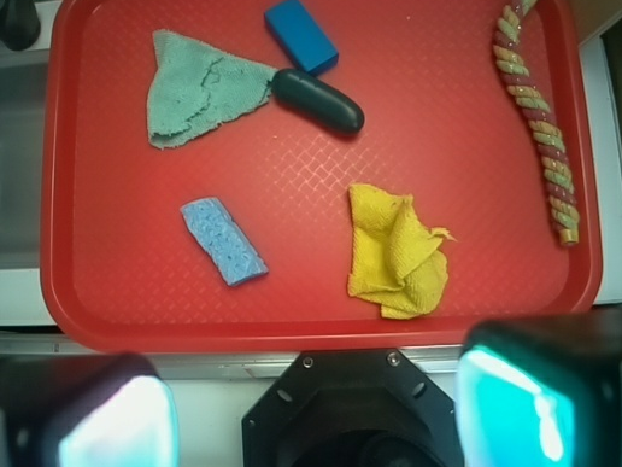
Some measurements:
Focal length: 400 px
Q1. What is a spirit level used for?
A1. A spirit level is used to check whether a surface is perfectly horizontal or vertical.

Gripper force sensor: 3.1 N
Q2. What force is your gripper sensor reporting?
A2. The gripper force sensor is reporting 3.1 N.

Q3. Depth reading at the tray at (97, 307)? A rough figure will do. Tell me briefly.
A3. 29 centimeters from the camera.

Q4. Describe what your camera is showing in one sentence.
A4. A red tray holds a green cloth, a yellow cloth, a blue block, a light blue sponge, a dark rounded object and a twisted multicoloured stick, with parts of a gripper visible at the bottom.

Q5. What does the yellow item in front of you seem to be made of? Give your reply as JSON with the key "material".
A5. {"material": "fabric"}

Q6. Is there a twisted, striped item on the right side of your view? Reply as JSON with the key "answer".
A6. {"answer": "yes"}

